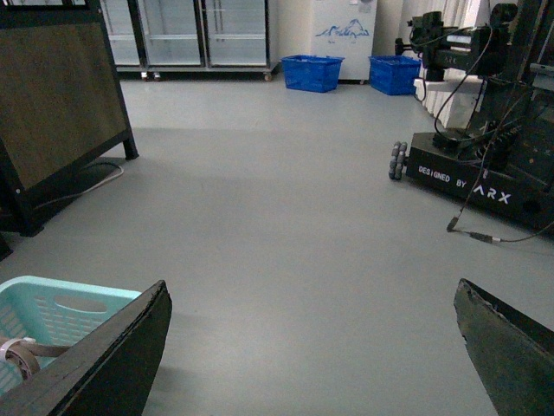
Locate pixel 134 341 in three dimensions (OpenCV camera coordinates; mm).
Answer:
(-33, 30, 78)

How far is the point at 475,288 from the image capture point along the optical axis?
0.301 feet

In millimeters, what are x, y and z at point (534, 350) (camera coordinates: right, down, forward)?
(54, 29, 72)

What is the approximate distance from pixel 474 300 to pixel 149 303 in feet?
0.27

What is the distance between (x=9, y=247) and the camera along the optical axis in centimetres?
100.2

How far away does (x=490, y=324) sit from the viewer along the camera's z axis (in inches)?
3.23

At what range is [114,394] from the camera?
0.07 meters

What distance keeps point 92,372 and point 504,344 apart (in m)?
0.09

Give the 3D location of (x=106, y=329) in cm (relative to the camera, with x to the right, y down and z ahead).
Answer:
(-3.8, 2.6, 7.7)

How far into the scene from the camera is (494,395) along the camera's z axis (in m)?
0.08

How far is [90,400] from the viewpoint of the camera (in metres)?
0.06

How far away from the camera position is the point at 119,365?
73 mm

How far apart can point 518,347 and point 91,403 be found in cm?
8.9

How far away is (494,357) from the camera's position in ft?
0.27

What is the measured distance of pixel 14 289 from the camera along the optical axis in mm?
578
